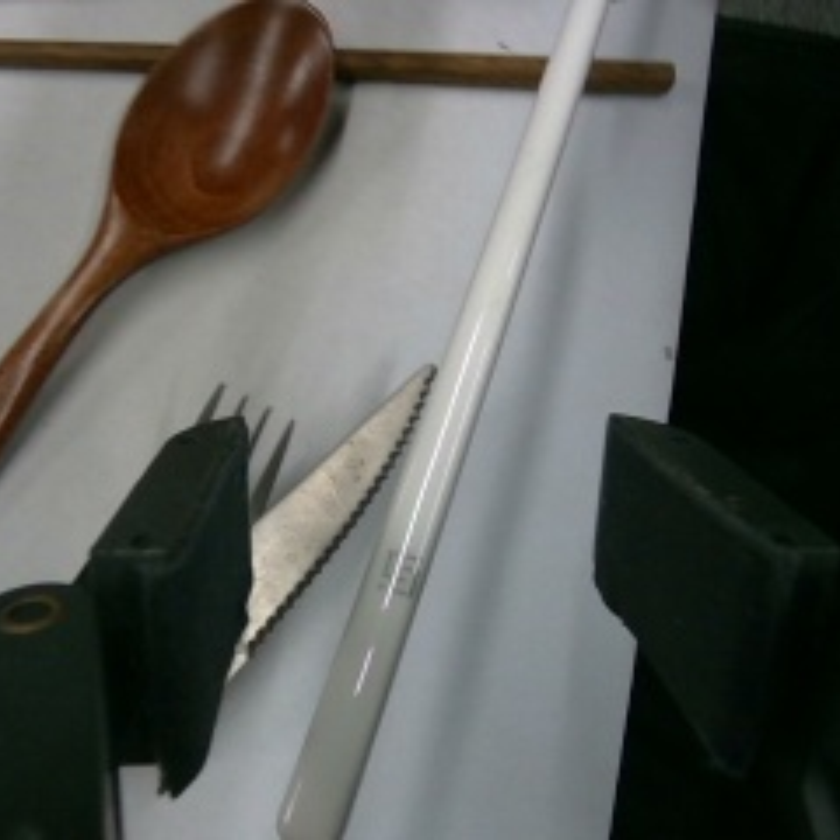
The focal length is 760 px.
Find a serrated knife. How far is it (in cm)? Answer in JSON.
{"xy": [330, 509], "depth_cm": 15.6}
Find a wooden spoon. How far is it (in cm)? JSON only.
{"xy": [148, 211], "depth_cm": 16.9}
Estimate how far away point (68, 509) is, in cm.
16.7
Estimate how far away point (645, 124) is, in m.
0.20
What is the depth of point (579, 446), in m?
0.18
